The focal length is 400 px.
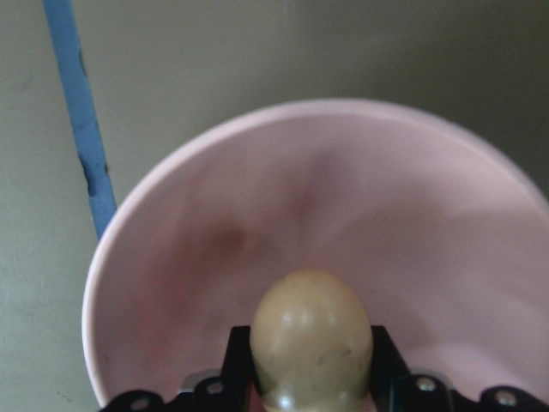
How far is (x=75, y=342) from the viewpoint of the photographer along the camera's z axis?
0.566 ft

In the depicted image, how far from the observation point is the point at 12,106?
0.480 ft

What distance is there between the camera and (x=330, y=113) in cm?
9.7

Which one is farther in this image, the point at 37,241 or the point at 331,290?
the point at 37,241

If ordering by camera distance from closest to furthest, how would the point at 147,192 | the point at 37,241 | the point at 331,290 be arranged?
the point at 147,192, the point at 331,290, the point at 37,241

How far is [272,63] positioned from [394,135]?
5.7 centimetres

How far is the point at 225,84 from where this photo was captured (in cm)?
14.3

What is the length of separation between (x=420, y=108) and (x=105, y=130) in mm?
116

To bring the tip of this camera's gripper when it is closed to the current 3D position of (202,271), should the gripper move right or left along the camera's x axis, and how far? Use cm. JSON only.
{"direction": "left", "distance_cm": 4.0}

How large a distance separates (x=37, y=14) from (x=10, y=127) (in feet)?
0.139

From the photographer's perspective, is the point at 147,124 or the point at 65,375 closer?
the point at 147,124

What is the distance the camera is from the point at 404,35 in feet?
0.451

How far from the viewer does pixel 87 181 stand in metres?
0.153

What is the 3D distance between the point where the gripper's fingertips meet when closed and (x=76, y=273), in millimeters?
100

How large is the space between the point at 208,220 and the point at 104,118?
56 mm

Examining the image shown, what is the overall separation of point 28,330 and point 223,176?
4.72 inches

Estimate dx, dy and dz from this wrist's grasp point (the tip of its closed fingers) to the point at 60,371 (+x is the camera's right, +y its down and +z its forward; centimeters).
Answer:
(-10.9, 1.6, 1.6)

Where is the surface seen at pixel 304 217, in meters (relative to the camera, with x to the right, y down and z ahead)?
(0.010, 0.005, 0.149)

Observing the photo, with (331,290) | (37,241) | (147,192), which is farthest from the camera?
(37,241)

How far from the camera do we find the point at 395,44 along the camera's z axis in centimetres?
13.8

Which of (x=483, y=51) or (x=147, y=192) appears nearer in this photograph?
(x=147, y=192)

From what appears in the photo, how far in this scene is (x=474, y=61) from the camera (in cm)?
13.9

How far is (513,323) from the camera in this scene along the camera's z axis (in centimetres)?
12.4

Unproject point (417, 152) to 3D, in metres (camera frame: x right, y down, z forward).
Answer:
(0.039, -0.015, 0.111)

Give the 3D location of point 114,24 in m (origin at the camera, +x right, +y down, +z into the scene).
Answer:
(-0.057, -0.063, 0.138)
